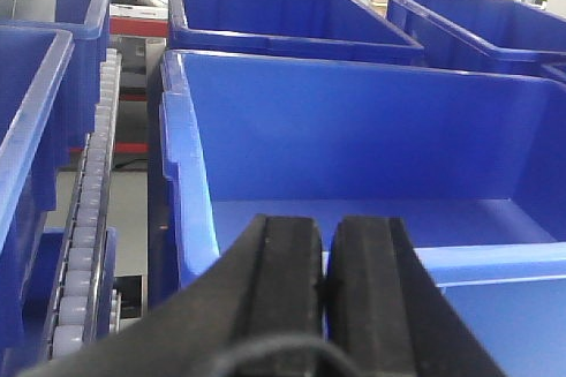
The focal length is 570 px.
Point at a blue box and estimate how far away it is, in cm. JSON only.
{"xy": [221, 10], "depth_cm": 122.5}
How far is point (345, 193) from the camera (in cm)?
66.6
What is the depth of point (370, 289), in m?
0.091
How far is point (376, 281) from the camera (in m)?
0.093
